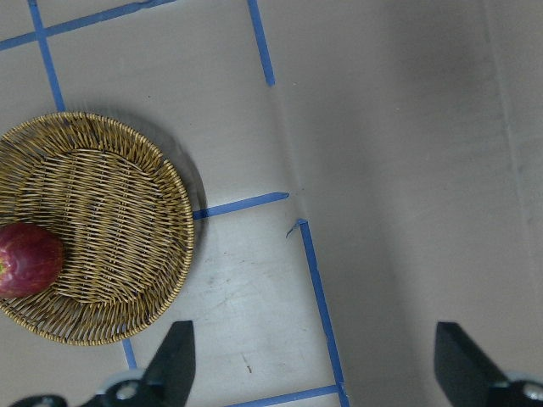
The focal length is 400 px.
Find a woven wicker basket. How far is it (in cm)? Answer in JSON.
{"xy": [81, 175], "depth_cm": 44.3}
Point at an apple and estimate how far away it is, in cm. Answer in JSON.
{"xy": [30, 250], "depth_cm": 40.1}
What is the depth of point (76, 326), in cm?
44.6
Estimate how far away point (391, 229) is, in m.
0.444
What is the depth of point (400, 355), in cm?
46.3
